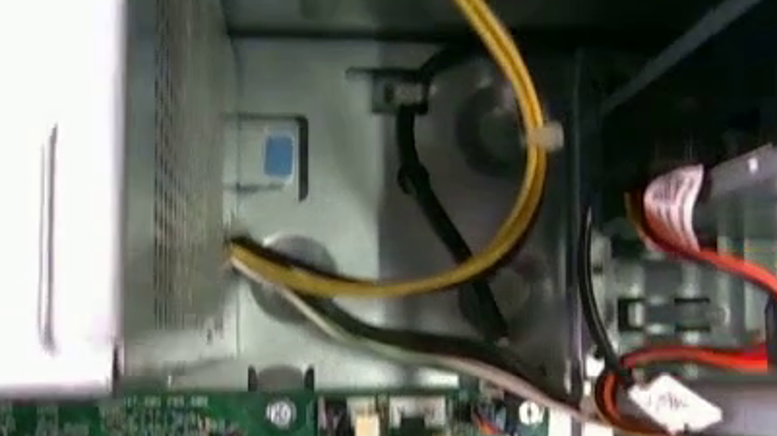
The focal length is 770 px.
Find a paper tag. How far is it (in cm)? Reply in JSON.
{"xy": [679, 409], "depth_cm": 15.5}
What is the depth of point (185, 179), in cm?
12.7
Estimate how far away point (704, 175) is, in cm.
16.9
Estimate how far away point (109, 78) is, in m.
0.08
